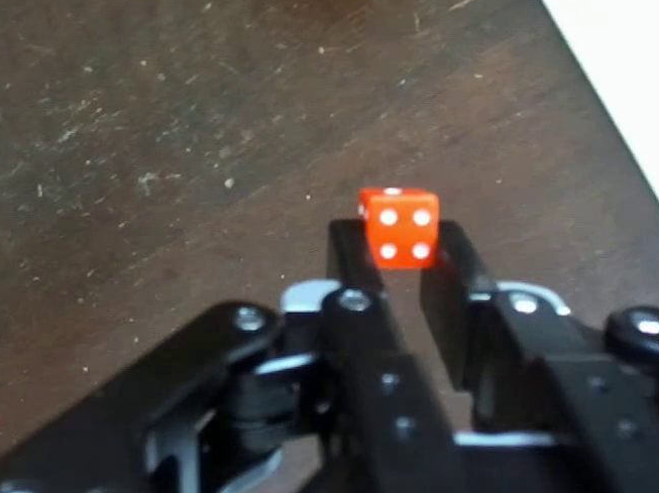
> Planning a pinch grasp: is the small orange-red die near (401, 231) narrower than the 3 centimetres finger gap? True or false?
True.
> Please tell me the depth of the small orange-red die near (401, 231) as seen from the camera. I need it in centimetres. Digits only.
16.1
